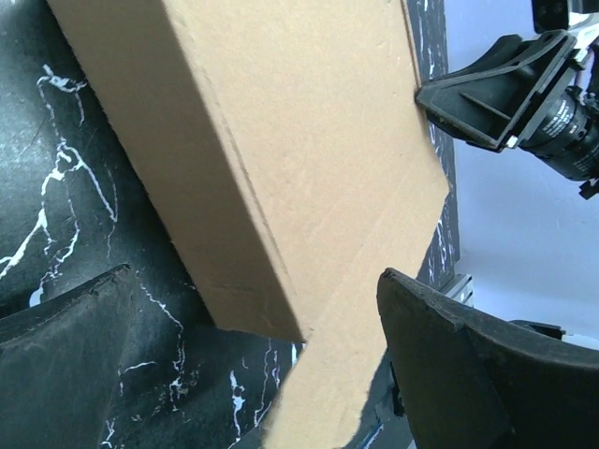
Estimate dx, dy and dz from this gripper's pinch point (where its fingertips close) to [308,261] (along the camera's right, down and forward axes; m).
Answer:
(0.020, -0.001, 0.049)

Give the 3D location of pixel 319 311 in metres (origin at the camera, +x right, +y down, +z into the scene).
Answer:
(0.010, 0.043, 0.204)

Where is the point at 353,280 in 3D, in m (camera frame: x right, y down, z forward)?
(0.031, 0.032, 0.237)

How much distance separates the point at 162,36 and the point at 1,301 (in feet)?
0.366

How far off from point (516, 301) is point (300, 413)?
2.237 ft

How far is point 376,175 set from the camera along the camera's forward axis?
273 millimetres

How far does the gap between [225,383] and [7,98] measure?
0.595ft

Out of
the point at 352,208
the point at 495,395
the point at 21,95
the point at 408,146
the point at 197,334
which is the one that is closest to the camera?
the point at 495,395

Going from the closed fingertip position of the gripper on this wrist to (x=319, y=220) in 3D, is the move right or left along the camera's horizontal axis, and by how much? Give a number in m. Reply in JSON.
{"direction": "right", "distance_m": 0.026}

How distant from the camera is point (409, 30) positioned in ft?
1.122

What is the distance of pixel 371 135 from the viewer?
268 mm

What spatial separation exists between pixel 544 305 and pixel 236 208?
2.389 feet

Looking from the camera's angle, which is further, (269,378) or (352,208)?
(269,378)

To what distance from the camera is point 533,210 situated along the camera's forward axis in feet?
2.313

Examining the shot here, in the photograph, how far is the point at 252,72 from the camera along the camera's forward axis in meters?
0.167

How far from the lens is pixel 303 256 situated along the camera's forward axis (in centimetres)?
19.4

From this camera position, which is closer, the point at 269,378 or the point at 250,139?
the point at 250,139

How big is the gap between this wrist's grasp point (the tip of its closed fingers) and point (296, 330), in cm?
5.2

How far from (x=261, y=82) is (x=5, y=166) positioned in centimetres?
10.5

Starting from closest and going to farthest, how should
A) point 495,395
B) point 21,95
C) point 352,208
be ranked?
point 495,395, point 21,95, point 352,208

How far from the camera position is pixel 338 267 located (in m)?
0.223

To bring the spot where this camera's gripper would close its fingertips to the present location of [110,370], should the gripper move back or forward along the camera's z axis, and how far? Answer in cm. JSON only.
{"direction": "back", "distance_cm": 2.9}

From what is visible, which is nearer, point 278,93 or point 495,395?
point 495,395

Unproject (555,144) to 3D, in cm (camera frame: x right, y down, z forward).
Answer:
(23.3, -7.3, 39.1)

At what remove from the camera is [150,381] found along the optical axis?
19.1 centimetres

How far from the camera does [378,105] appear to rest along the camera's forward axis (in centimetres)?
28.1

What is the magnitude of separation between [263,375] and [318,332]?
0.279 ft
